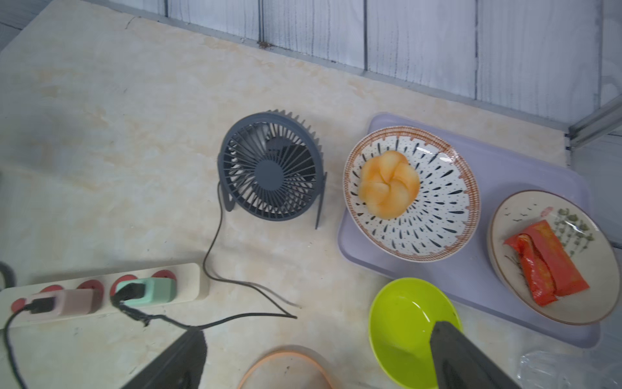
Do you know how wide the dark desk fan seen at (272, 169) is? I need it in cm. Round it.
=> 13
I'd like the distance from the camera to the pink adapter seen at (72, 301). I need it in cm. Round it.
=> 23
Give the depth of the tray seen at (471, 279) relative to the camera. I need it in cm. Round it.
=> 32
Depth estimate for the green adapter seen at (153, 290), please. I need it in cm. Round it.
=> 23
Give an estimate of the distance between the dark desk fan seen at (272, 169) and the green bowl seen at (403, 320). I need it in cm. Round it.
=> 25
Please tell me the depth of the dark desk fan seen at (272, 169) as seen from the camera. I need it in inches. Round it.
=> 10
